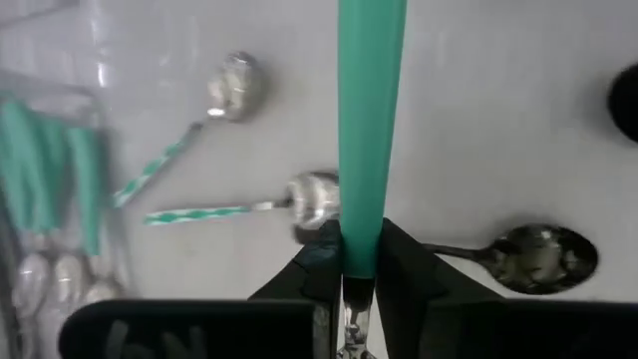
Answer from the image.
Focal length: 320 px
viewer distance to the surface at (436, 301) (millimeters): 57
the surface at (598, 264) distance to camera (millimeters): 162
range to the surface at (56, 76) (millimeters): 278
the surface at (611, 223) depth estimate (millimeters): 160
